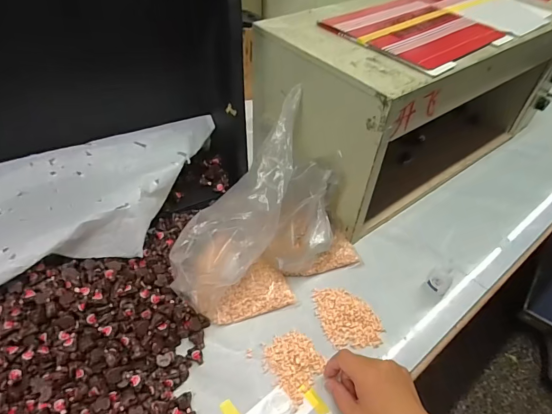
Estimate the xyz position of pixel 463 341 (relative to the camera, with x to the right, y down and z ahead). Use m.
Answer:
(0.650, 0.468, 1.265)

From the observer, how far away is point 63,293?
1.638 ft

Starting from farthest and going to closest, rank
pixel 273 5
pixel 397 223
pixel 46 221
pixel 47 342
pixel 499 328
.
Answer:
pixel 499 328 → pixel 273 5 → pixel 397 223 → pixel 46 221 → pixel 47 342

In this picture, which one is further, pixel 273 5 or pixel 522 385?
pixel 522 385

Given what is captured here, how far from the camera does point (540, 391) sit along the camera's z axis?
3.775 feet

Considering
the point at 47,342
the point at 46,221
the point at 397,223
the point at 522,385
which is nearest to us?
the point at 47,342

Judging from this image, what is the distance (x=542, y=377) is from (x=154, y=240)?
1297mm

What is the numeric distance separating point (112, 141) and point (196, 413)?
432mm

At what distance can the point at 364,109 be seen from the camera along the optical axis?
0.50 metres

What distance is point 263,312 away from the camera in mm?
548

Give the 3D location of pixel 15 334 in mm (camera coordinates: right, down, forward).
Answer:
(-327, 162, 473)

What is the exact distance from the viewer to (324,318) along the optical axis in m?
0.55

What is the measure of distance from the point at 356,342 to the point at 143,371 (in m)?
0.29

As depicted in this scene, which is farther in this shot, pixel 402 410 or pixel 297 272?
pixel 297 272

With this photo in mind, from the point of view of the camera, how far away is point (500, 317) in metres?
1.30

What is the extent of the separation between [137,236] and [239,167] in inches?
8.49

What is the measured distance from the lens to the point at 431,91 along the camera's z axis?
20.25 inches

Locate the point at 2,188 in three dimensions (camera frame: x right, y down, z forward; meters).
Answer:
(-0.402, -0.027, 0.564)

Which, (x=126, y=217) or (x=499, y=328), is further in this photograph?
(x=499, y=328)

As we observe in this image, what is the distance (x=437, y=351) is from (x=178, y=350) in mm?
366

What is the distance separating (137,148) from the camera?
0.62 m

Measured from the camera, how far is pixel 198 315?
1.729ft

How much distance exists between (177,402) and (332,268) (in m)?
0.30
